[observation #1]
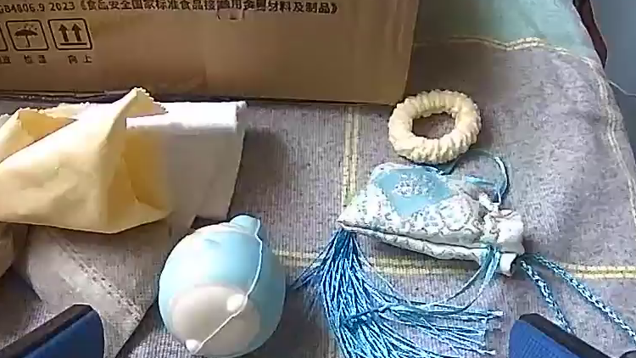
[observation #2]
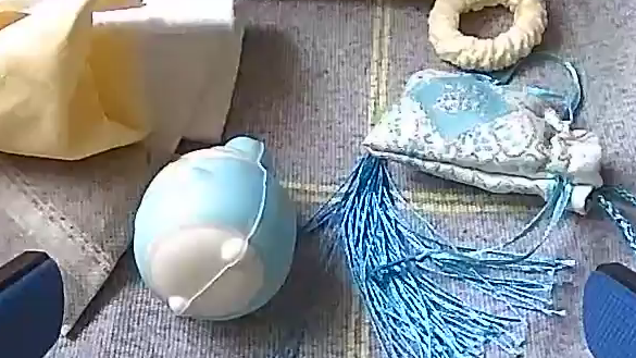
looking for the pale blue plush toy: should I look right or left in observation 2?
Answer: left
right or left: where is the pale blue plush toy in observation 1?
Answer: left
